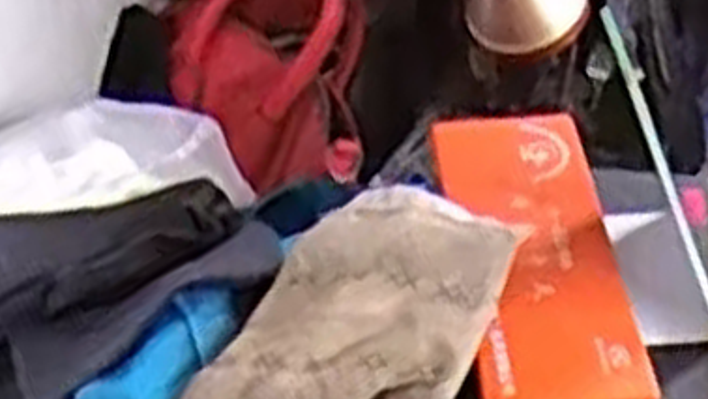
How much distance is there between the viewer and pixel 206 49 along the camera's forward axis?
1.077 m

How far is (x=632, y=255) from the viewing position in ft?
2.739

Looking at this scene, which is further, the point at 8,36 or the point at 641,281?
the point at 8,36

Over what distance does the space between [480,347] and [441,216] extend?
0.085m

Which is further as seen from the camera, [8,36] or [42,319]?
[8,36]

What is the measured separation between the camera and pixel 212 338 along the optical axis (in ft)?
2.594

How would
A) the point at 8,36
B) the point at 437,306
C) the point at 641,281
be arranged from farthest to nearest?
1. the point at 8,36
2. the point at 641,281
3. the point at 437,306

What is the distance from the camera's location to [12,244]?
0.848 m

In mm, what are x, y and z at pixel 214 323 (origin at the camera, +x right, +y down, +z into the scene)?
(-73, 65, 792)

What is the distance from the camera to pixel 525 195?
32.69 inches

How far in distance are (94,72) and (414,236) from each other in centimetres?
39.2

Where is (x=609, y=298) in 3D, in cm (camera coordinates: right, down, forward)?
(12.9, 5.0, 75.8)

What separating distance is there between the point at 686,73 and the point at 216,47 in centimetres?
33.2

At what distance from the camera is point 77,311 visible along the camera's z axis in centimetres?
83.3

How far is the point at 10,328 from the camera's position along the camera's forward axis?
814 millimetres

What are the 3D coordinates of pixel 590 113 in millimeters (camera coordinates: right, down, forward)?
(170, -62, 1080)

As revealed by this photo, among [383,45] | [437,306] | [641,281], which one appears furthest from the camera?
[383,45]

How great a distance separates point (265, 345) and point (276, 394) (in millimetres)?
28

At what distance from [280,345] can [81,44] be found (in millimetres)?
387

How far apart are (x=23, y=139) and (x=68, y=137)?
0.027 meters

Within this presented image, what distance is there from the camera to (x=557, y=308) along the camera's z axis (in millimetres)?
763

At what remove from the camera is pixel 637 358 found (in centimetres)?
73.0
